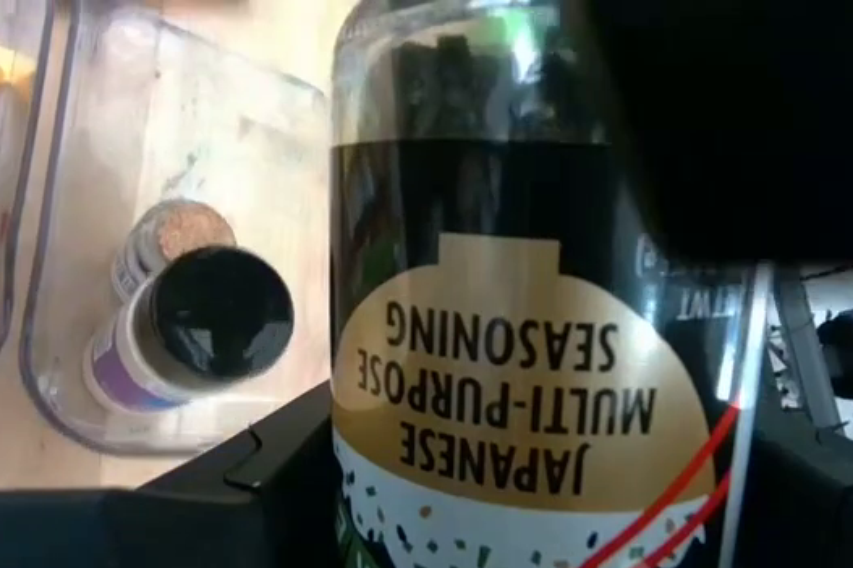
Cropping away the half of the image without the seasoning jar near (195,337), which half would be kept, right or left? Left.
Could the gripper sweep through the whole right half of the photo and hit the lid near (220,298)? No.
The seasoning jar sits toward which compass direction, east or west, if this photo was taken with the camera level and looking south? East.
